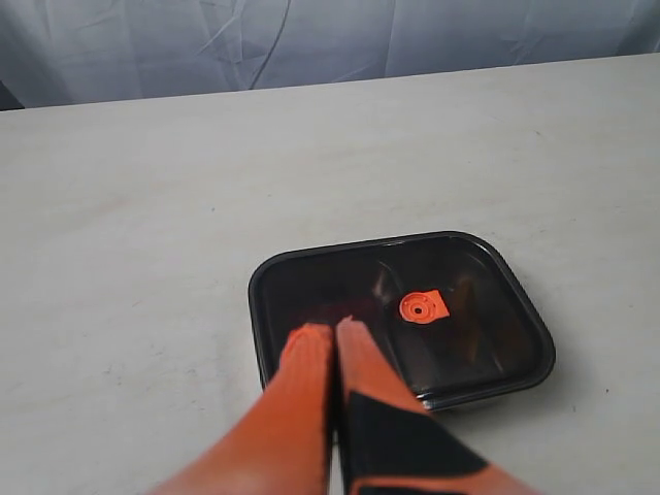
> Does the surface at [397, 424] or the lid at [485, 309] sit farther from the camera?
lid at [485, 309]
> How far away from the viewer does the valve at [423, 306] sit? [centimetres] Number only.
40.8
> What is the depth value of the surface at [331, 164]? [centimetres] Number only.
62.0
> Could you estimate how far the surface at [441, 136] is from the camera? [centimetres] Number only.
68.1
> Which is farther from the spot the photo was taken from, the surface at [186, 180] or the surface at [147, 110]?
surface at [147, 110]
